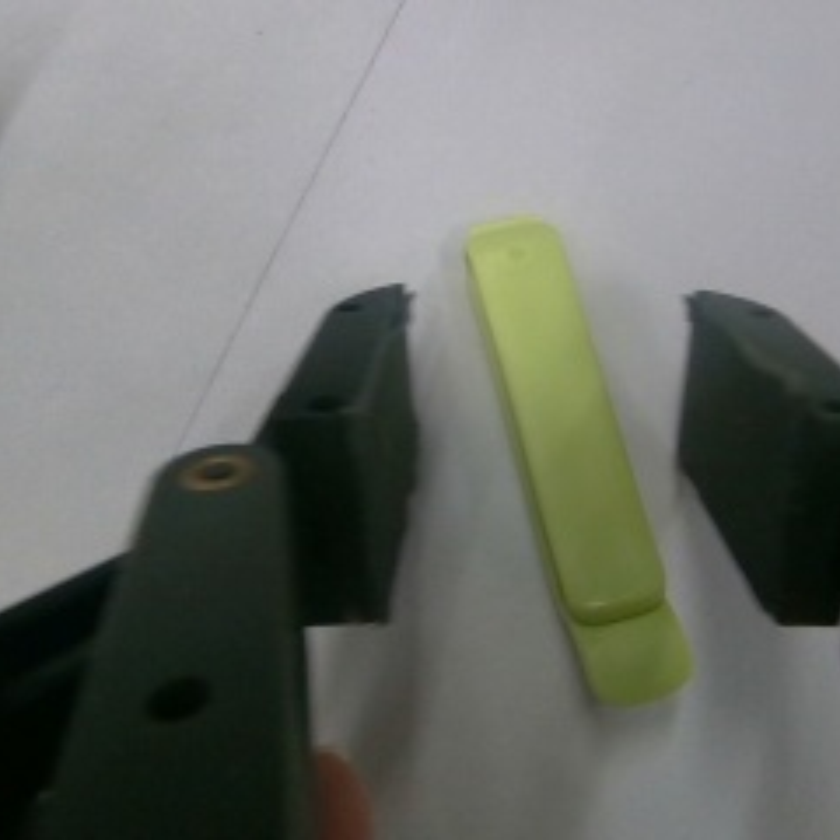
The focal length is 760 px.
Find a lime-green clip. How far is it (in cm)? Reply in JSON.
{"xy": [579, 460], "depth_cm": 9.9}
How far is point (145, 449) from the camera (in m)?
0.105
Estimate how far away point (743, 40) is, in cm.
13.3
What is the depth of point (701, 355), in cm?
9.6
